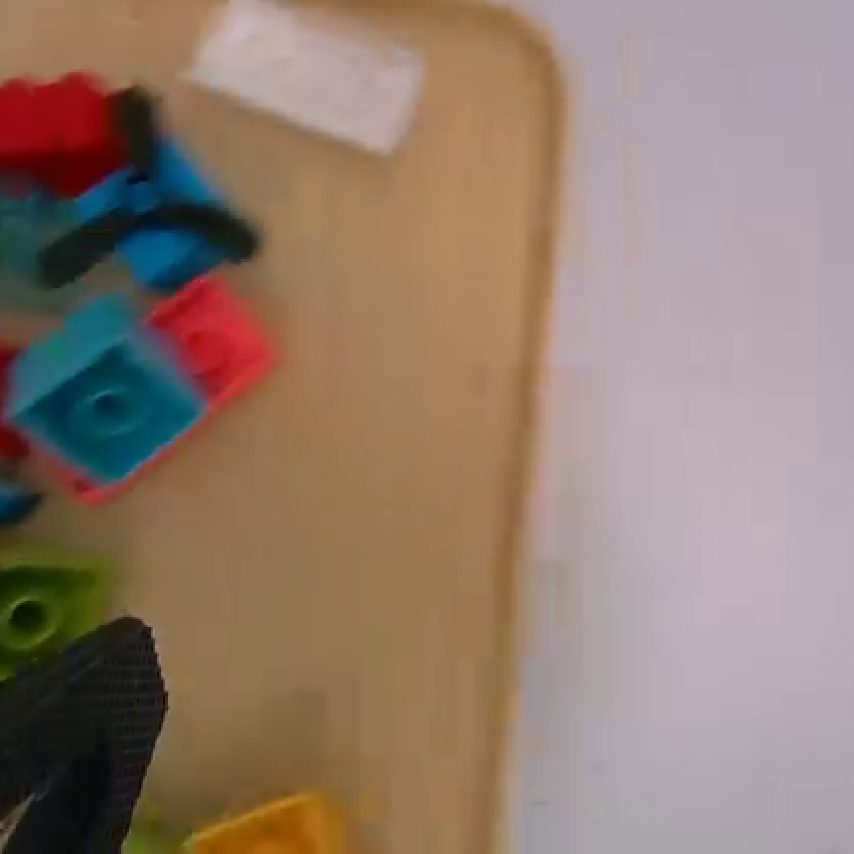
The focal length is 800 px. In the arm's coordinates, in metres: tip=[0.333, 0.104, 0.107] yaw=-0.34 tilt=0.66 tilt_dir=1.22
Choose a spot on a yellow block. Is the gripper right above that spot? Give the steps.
Yellow block: at (299, 824)
Spot straight below the gripper: (539, 587)
Error right in the image ≈ -0.062 m
Error up in the image ≈ -0.057 m
Image right, in the arm's axes = (cos(yaw), sin(yaw)) = (cos(-0.34), sin(-0.34)) = (0.943, -0.333)
Image up, in the arm's axes = (-sin(yaw), cos(yaw)) = (0.333, 0.943)
Move = error right × image right + error up × image up = -0.062 × (0.943, -0.333) + (-0.057) × (0.333, 0.943) = (-0.077, -0.033) m
New position = tip + move = (0.333, 0.104) + (-0.077, -0.033) = (0.256, 0.071) m
Distance to move = √((-0.077)² + (-0.033)²) = 0.084 m
Lined up (within 0.02 m)? 0.084 ≥ 0.02, so no
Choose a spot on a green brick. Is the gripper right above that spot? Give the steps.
Green brick: at (7, 607)
Spot straight below the gripper: (539, 587)
Error right in the image ≈ -0.137 m
Error up in the image ≈ -0.003 m
Image right, in the arm's axes = (cos(yaw), sin(yaw)) = (cos(-0.34), sin(-0.34)) = (0.943, -0.333)
Image up, in the arm's axes = (-sin(yaw), cos(yaw)) = (0.333, 0.943)
Move = error right × image right + error up × image up = -0.137 × (0.943, -0.333) + (-0.003) × (0.333, 0.943) = (-0.130, 0.043) m
New position = tip + move = (0.333, 0.104) + (-0.130, 0.043) = (0.203, 0.147) m
Distance to move = √((-0.130)² + 0.043²) = 0.137 m
Lined up (within 0.02 m)? 0.137 ≥ 0.02, so no
